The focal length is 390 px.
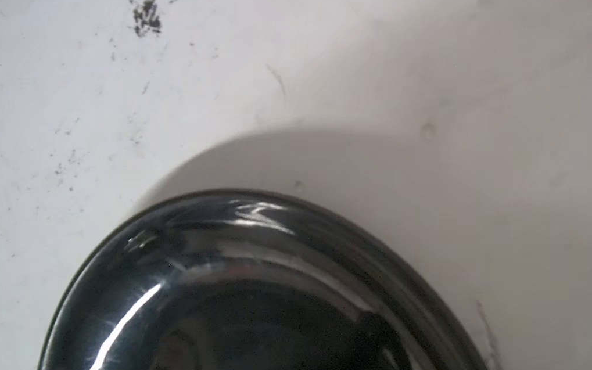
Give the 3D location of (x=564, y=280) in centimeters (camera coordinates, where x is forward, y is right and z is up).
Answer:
(7.9, 6.3, -2.1)

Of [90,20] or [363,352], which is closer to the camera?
[363,352]

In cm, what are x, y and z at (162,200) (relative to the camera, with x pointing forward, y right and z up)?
(14.2, -4.2, -0.6)

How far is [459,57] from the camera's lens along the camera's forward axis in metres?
0.10

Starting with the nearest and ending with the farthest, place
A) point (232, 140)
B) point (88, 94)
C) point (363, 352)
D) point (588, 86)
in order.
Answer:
point (588, 86), point (363, 352), point (232, 140), point (88, 94)

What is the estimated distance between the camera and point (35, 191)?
0.570 feet

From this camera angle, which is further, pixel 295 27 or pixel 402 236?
pixel 295 27

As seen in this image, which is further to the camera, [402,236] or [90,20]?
[90,20]

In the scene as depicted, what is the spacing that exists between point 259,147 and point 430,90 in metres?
0.05

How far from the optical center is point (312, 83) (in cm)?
11.7

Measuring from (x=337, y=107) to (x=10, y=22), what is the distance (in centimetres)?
14.2

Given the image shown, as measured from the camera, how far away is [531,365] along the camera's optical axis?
0.08 metres

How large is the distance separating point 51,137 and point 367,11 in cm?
12.7

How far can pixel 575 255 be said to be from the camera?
0.08 metres

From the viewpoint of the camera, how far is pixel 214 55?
135 millimetres

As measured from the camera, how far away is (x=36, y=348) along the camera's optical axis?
170 millimetres

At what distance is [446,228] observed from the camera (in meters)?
0.10

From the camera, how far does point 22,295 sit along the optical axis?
17.5 centimetres

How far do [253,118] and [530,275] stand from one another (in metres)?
0.09

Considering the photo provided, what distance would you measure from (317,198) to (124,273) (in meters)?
0.07

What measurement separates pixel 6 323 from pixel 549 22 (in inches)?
8.47

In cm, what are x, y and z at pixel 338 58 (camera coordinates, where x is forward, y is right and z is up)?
(11.3, 1.3, 3.2)

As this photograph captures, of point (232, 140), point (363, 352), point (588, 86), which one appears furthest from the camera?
point (232, 140)
